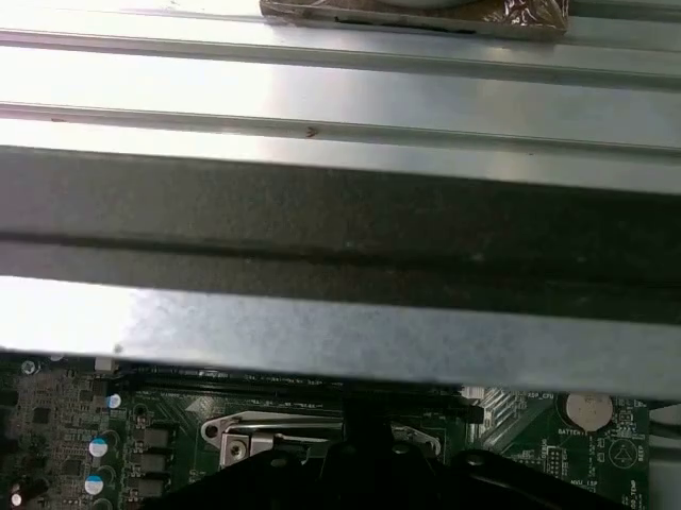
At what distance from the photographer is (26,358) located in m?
0.183

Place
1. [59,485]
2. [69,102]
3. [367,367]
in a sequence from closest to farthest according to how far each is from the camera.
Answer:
1. [367,367]
2. [59,485]
3. [69,102]

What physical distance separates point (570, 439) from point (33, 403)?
0.234 meters

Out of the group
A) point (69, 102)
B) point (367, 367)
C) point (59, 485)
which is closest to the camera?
point (367, 367)

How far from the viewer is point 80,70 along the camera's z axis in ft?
0.721

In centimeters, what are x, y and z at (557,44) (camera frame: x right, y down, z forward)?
(11.8, -11.6, 22.5)

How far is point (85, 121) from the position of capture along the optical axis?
0.219 metres

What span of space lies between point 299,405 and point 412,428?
5.0 cm

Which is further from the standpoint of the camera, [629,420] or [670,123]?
[670,123]

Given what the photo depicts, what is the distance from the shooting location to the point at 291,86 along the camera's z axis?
0.222 metres

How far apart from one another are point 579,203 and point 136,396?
0.192m

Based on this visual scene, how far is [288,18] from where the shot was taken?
0.223 metres

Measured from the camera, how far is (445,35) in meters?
0.224

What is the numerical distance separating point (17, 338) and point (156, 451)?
6.51 inches

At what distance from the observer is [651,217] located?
3.7 cm

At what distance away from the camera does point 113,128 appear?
218mm

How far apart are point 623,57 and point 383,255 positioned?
263 mm

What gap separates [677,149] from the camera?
0.719ft

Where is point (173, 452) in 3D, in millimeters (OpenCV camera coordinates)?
(-70, 83, 180)

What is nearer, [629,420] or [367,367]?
[367,367]

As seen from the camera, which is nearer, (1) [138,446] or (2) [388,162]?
(1) [138,446]

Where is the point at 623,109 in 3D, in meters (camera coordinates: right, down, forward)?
(0.152, -0.080, 0.222)
